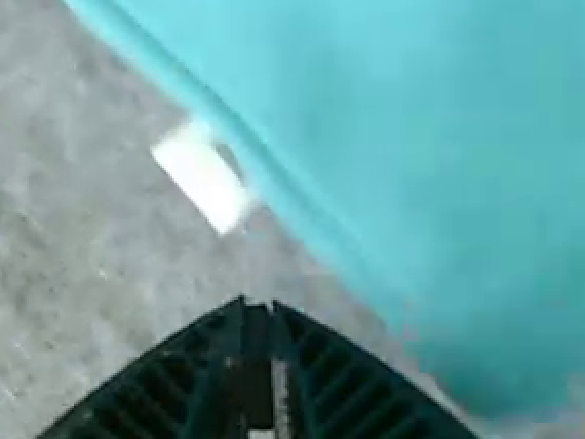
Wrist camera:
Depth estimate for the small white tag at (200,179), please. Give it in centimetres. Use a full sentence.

Seen from the camera, the small white tag at (200,179) lies at a depth of 15.2 centimetres.

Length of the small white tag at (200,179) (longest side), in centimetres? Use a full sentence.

Measured end to end, the small white tag at (200,179) is approximately 1.9 centimetres.

